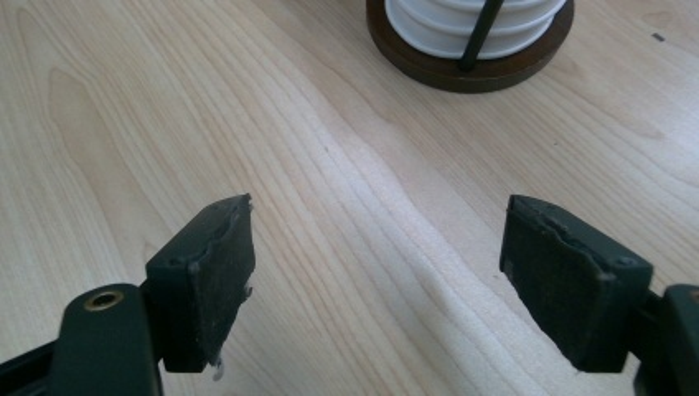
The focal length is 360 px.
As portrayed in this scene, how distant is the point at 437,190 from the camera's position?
0.542 feet

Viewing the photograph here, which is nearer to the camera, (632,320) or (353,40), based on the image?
(632,320)

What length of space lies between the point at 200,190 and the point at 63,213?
0.222 ft

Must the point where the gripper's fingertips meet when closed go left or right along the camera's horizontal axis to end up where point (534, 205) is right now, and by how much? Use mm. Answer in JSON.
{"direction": "right", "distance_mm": 37}

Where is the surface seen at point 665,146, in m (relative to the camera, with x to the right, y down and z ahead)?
(0.148, -0.024, 0.167)

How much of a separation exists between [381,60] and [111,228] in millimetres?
159

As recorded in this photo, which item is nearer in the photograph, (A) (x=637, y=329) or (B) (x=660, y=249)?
(A) (x=637, y=329)

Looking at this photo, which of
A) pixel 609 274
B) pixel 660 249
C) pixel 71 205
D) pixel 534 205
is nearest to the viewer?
pixel 609 274

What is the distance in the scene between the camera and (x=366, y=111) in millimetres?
182

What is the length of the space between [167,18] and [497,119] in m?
0.20

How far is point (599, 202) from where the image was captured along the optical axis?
0.522 feet

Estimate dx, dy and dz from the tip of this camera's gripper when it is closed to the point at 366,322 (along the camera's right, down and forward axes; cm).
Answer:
(-0.1, 4.5, 3.5)

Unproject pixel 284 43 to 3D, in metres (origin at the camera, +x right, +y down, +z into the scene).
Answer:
(-0.036, -0.086, 0.200)

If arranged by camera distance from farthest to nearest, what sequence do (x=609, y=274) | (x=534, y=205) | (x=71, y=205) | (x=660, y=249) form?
(x=71, y=205)
(x=660, y=249)
(x=534, y=205)
(x=609, y=274)

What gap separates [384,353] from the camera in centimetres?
14.3

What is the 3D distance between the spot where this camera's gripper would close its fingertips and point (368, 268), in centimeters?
4.8

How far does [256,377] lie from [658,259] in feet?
0.57

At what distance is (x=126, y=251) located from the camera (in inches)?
6.44

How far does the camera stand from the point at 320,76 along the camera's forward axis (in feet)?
0.63

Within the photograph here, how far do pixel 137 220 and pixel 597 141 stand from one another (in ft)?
0.73

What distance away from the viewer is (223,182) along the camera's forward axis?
173 mm

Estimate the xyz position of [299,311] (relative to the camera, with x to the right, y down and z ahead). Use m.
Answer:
(-0.021, 0.047, 0.150)

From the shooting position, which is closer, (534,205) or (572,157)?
(534,205)

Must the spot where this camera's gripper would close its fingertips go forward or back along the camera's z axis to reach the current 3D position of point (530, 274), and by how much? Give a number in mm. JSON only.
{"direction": "back", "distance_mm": 26}

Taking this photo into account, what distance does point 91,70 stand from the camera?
0.662 ft

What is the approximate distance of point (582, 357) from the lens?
0.07 m

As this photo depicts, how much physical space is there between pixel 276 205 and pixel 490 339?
0.11 metres
